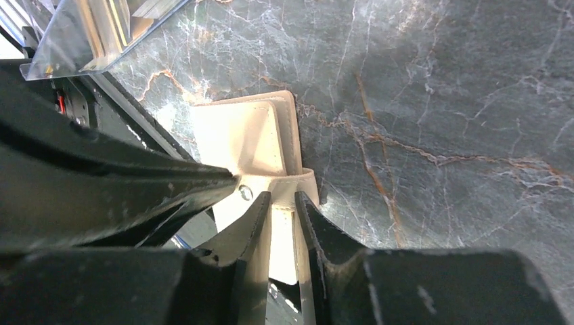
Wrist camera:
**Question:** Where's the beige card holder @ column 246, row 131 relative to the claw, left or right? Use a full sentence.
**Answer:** The beige card holder @ column 246, row 131 lies to the gripper's left.

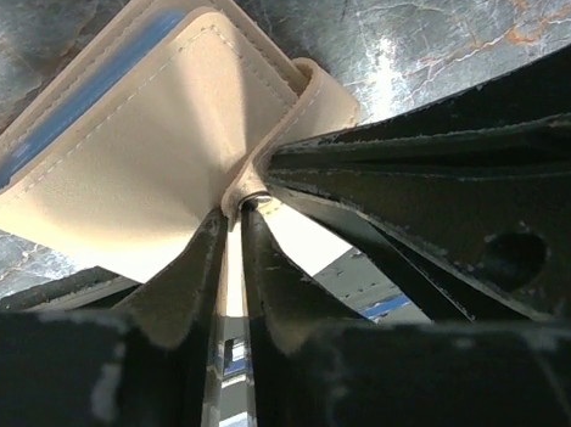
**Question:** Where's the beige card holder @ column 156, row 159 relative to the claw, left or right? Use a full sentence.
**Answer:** The beige card holder @ column 156, row 159 lies to the gripper's left.

